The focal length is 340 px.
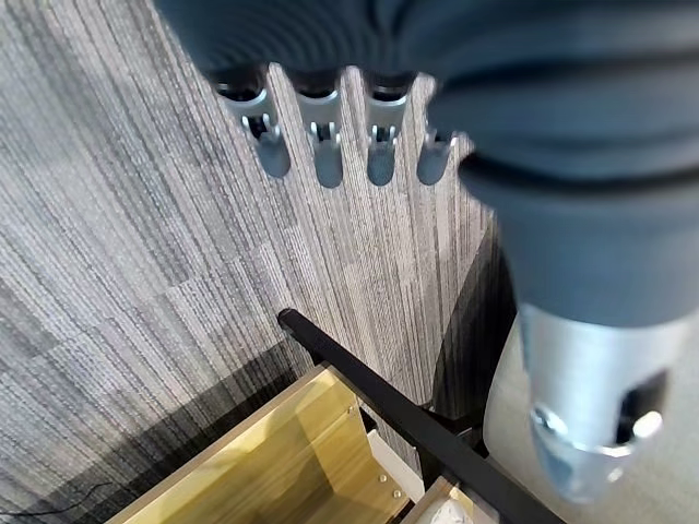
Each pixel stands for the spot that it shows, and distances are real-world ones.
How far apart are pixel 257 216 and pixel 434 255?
38.2 centimetres

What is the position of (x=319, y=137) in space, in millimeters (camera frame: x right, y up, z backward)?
(-16, 60, -144)

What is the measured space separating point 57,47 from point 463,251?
0.684 m

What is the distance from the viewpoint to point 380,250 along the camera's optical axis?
22.74 inches

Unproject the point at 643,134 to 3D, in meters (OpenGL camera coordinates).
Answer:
(0.040, 0.020, -0.048)

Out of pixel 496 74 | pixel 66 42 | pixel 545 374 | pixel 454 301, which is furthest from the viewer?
pixel 454 301

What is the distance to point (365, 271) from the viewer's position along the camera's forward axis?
568mm

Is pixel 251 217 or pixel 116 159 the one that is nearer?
pixel 116 159

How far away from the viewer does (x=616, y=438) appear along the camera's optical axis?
8.0cm

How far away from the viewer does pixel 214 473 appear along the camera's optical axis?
1.150 ft

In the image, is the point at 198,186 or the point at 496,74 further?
the point at 198,186

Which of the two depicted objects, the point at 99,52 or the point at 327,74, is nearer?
the point at 327,74

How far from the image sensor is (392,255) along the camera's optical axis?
603 millimetres

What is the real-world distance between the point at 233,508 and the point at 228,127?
1.357ft

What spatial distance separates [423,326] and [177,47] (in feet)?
1.984

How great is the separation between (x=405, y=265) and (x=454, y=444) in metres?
0.391

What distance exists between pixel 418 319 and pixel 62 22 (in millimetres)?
643

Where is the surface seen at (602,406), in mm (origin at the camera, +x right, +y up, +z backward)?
(54, -28, -76)

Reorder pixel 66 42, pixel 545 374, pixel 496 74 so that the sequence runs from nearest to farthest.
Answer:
pixel 496 74 → pixel 545 374 → pixel 66 42

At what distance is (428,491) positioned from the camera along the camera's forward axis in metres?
0.272

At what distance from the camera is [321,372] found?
0.407m

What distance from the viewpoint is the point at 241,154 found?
0.389m

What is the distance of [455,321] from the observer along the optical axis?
0.813m
